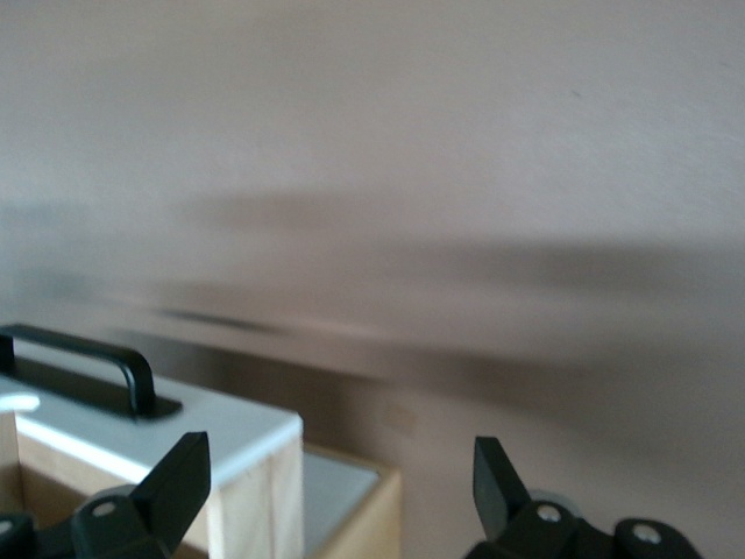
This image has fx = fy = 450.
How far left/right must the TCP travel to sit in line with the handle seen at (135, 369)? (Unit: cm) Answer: Left 12.7cm
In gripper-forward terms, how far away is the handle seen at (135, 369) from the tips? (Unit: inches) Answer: Approx. 3.8in
